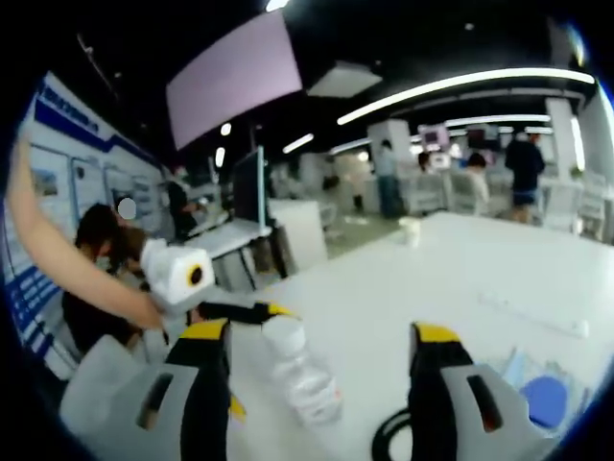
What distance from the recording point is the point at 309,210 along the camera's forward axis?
2037mm

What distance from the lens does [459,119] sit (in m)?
3.22

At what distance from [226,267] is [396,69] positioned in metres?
3.71

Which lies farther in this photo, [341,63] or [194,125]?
[341,63]

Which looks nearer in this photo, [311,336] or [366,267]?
[311,336]

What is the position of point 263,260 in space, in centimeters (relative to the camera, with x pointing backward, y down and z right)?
(-218.2, 29.4, -58.4)

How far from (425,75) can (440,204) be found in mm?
2438

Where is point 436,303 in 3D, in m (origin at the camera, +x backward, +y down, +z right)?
(-0.350, 0.141, 0.245)

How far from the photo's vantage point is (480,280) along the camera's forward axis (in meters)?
0.36

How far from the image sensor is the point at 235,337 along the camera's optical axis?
367mm

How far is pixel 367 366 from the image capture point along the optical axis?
257 mm

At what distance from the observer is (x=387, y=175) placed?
312.9cm

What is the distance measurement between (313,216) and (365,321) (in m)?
1.75

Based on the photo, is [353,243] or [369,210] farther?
[369,210]

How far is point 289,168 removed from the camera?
16.051ft

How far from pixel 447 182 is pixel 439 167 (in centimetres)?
92.1

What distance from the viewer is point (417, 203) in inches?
101.71
